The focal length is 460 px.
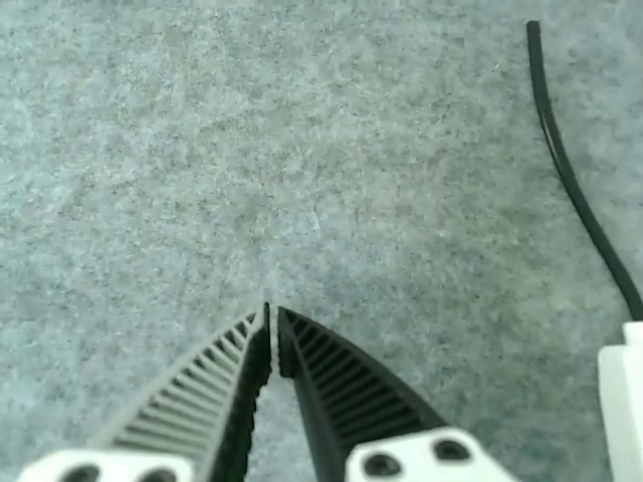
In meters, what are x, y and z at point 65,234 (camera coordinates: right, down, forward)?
(-0.097, -0.001, 0.182)

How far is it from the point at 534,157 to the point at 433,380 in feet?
0.322

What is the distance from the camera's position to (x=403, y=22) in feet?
0.648

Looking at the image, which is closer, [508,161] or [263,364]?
[263,364]

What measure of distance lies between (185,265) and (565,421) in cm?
15.4

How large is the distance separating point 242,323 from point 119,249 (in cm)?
9.0

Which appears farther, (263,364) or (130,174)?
(130,174)

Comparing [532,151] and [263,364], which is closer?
[263,364]

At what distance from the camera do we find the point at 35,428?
168 millimetres

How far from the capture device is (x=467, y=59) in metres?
0.194

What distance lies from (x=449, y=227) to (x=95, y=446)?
0.143 m

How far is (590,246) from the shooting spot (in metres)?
0.180

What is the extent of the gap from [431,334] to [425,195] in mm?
55

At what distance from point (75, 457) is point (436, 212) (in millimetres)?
148

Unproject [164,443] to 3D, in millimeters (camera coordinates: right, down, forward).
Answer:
(-25, 35, 78)

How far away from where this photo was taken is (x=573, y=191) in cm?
18.3

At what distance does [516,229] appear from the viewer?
0.181m

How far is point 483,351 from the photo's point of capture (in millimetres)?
173

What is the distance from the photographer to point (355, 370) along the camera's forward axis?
9.6 cm

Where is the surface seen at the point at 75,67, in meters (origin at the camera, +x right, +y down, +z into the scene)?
(-0.102, -0.073, 0.198)

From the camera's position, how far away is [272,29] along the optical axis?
0.651 ft
